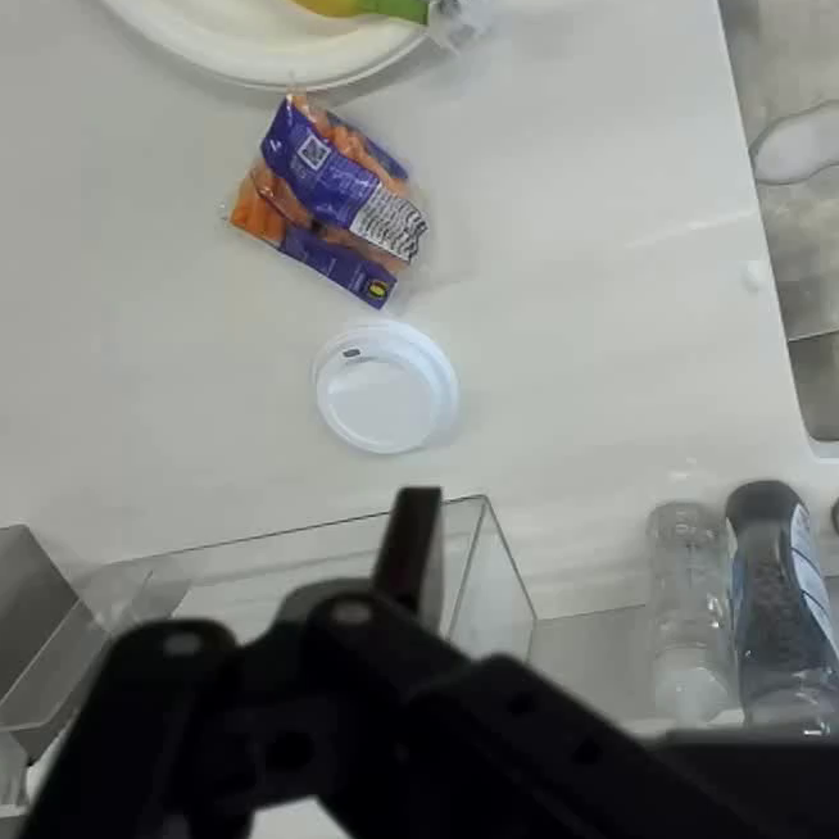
Input: Measured side to side, is the round white lid larger than 20 cm? True or false?
Output: false
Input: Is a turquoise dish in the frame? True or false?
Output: false
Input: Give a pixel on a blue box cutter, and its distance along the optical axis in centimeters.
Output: not visible
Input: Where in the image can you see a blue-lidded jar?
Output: not in the image
Input: Give the pixel coordinates of the crinkled purple bag.
Output: x=345, y=196
